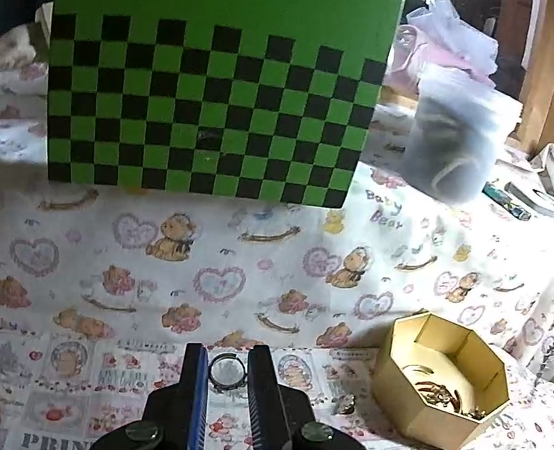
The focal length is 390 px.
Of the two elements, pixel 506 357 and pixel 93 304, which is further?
pixel 506 357

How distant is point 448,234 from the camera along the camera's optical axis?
29.5cm

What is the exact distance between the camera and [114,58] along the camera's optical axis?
0.531ft

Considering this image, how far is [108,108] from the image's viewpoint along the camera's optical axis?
17.4cm

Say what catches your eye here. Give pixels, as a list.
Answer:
- ring [228, 372]

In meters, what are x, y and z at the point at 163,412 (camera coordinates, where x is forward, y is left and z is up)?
(0.079, 0.025, -0.043)

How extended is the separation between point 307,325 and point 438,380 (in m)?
0.136

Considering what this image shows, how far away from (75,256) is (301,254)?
0.154 m

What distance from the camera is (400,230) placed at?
0.925 feet

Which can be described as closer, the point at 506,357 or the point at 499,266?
the point at 499,266

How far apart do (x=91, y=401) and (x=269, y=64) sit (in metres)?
0.229

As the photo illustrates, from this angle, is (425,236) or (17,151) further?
(425,236)

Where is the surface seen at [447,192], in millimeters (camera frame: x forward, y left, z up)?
(303, -142, 28)

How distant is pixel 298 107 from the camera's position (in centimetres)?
19.7

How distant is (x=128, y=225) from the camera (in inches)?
9.10

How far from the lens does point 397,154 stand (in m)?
0.367

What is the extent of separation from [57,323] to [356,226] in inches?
9.11

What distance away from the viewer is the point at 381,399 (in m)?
0.282
